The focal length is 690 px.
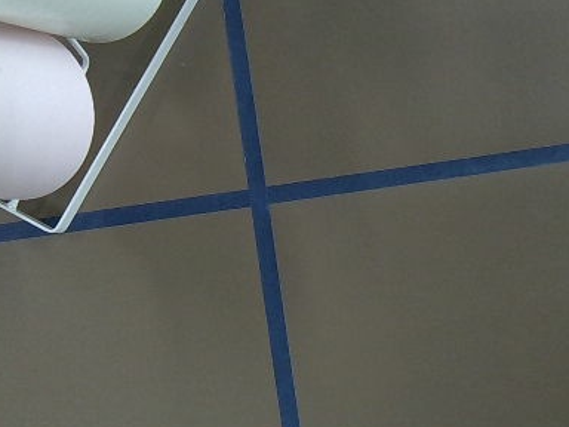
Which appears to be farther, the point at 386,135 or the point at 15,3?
the point at 386,135

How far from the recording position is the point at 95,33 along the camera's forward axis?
29.6 centimetres

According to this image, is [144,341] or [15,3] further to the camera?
[144,341]

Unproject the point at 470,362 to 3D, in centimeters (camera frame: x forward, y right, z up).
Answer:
(37.6, 10.2, -8.2)

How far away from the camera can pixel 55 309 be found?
1.248 ft

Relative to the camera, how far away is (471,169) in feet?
1.253

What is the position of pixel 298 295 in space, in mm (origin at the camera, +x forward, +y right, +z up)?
(379, 8, -45)

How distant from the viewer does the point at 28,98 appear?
0.853 feet

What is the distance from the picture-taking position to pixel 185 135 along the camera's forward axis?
0.385 metres

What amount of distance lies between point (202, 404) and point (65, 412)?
75 millimetres

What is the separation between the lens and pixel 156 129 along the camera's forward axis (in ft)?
1.264

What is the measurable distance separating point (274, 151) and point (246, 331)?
0.100m

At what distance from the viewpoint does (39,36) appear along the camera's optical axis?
281mm

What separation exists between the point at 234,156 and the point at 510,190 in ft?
0.504

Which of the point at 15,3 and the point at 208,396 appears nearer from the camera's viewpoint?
the point at 15,3

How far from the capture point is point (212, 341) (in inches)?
14.90

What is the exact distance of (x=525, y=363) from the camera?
0.375 m

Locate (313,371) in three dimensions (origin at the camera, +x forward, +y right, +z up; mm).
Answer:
(377, 16, -87)

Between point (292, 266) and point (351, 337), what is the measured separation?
0.167 feet

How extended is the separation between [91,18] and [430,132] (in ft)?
0.630

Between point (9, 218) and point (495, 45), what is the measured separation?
286 mm
